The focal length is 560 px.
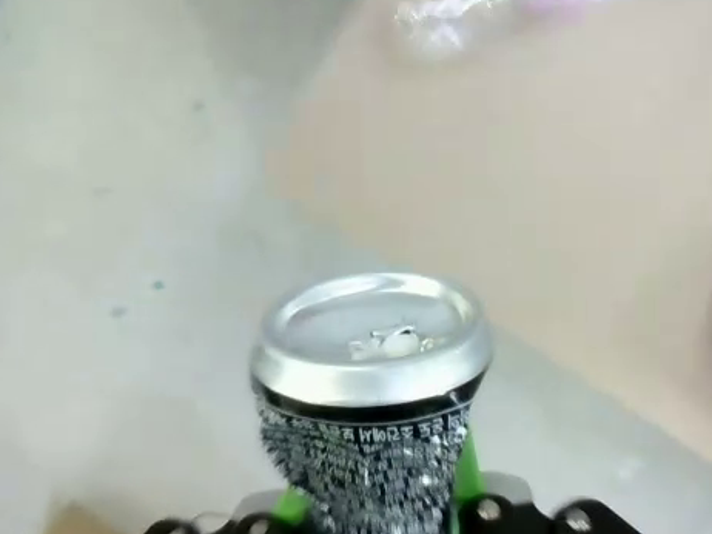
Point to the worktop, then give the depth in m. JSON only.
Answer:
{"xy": [564, 207], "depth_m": 0.329}

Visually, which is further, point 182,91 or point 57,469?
point 57,469

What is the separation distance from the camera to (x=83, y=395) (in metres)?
1.427

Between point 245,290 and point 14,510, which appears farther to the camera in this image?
point 14,510

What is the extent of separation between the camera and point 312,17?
113.2cm

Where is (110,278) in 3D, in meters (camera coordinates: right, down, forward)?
(-0.625, 0.022, 1.330)

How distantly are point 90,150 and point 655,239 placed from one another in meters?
1.283

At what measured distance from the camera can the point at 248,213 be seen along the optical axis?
1.257 m

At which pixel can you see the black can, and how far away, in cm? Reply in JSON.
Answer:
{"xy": [372, 375], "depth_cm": 10.0}

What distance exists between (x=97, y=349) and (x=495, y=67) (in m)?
1.365

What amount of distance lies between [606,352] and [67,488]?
5.684ft

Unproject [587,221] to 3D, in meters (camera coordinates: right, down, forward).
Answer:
(0.145, -0.030, 0.330)

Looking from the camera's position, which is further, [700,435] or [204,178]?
[204,178]

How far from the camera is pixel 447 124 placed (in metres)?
0.324

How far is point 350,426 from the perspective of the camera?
10.1 centimetres

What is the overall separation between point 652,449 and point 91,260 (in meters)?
1.439

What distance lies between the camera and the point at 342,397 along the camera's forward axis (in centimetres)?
9.9

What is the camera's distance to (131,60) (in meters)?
1.190

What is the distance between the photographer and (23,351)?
4.639 feet
